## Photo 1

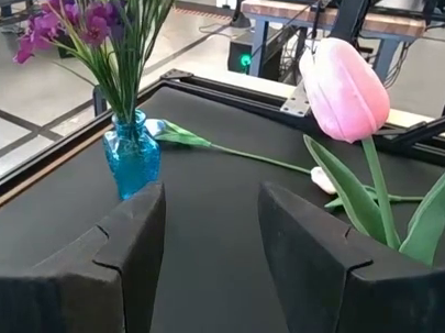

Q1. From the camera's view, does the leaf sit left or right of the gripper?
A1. right

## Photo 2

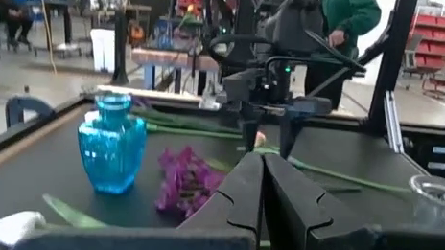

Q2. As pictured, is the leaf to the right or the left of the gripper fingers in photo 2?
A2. left

